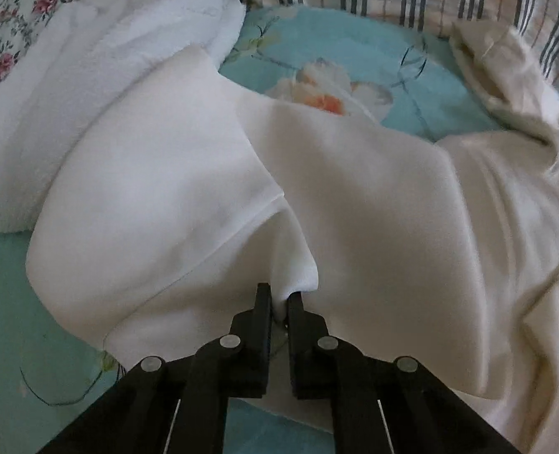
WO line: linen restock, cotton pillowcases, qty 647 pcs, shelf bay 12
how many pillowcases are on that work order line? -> 647 pcs
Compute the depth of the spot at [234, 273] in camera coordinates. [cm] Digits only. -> 11.9
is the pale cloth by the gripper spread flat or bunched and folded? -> It's folded over and creased, not spread flat.
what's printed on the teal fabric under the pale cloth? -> It has a floral print with thin curling stems.
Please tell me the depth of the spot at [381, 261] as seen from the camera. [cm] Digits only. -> 11.6
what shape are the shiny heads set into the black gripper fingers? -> They're round.
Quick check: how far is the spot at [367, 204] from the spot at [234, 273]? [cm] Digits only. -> 7.3
